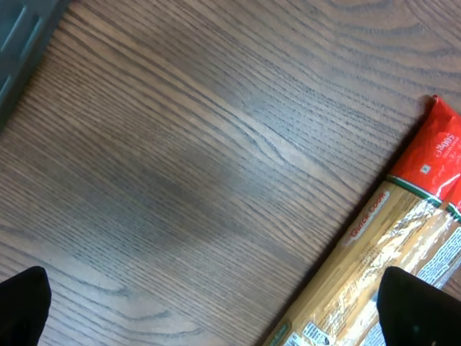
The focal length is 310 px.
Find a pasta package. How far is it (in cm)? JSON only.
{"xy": [442, 197], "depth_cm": 21.7}
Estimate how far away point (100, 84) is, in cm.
22.0
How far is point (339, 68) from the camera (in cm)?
22.7
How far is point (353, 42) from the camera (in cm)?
22.5
